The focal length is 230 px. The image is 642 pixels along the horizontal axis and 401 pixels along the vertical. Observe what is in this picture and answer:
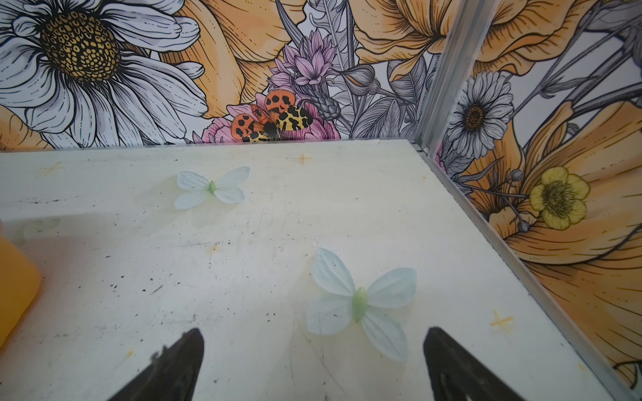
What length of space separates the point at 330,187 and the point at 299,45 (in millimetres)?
222

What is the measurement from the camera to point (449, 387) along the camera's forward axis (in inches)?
3.12

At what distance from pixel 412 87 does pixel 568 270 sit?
33.7 centimetres

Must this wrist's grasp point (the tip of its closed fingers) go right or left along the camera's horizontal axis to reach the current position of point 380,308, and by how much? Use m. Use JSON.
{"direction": "right", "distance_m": 0.060}

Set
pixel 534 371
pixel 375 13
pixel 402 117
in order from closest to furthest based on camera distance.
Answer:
pixel 534 371 → pixel 375 13 → pixel 402 117

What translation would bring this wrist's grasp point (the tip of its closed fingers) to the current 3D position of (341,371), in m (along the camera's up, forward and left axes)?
(-0.065, 0.076, -0.021)

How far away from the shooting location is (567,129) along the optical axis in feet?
0.801

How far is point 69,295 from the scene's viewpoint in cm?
20.4

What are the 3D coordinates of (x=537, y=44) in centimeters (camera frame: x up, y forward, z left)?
(18.4, 26.8, -26.4)

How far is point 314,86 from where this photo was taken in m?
0.394

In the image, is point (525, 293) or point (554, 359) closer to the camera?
point (554, 359)

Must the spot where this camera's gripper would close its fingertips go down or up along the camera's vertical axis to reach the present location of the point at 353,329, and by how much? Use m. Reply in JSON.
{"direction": "down", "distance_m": 0.045}

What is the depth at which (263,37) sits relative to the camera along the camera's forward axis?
0.342 metres

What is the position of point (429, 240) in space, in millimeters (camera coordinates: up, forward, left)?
(-33, 257, -130)

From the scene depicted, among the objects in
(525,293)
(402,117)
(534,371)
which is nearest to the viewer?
(534,371)

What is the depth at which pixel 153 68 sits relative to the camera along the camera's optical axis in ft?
1.146

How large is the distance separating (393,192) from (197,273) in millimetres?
255

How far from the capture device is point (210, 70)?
0.360 m

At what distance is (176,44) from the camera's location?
33.4cm

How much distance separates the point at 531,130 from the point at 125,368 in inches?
18.67

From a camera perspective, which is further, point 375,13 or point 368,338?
point 375,13

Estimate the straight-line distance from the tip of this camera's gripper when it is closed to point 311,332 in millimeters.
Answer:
105

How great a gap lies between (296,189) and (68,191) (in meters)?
0.303

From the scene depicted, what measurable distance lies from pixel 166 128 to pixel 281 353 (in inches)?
16.42

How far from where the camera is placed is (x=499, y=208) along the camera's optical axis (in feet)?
1.083

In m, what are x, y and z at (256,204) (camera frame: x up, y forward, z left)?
(0.005, 0.290, 0.076)
